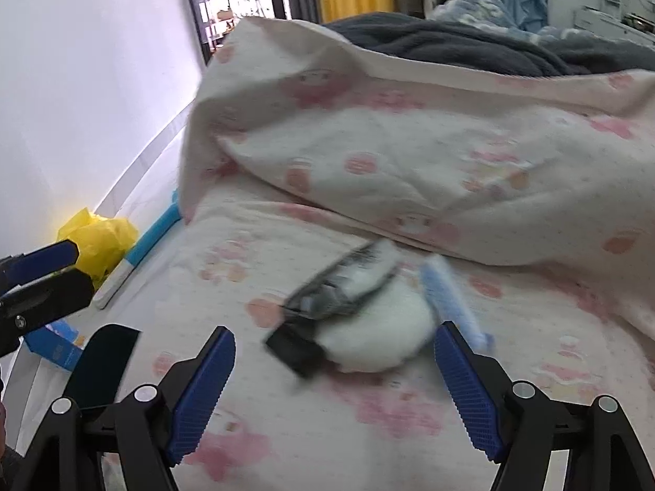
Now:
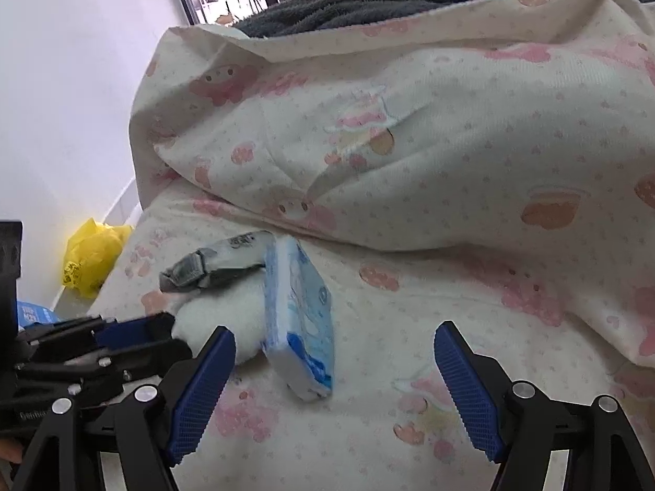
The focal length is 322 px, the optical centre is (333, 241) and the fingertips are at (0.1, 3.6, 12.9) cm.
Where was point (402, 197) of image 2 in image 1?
[529, 225]
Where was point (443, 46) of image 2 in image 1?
[553, 105]
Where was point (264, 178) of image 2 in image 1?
[390, 192]
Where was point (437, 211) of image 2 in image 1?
[552, 237]
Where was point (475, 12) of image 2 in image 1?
[582, 85]
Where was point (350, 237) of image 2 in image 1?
[466, 253]
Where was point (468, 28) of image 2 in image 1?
[574, 96]
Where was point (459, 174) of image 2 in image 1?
[574, 213]
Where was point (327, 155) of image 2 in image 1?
[464, 181]
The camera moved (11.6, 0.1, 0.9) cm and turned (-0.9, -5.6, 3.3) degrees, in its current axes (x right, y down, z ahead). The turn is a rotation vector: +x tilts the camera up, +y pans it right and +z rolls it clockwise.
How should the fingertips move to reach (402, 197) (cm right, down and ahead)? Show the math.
Match in image 1: (529, 225)
Lens distortion: too large to triangulate
Depth: about 17.0 cm
Right of the camera: about 3.8 cm
Down from the camera: about -2.4 cm
Offset = (right, down, depth) - fingertips = (3.8, -2.4, 17.0) - (0.1, 3.6, 12.9) = (3.7, -6.0, 4.1) cm
Between the fingers? no
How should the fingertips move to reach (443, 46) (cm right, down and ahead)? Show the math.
Match in image 1: (553, 105)
Lens distortion: too large to triangulate
Depth: about 15.7 cm
Right of the camera: about 6.5 cm
Down from the camera: about -11.6 cm
Offset = (right, down, depth) - fingertips = (6.5, -11.6, 15.7) - (0.1, 3.6, 12.9) = (6.4, -15.2, 2.8) cm
Between the fingers? no
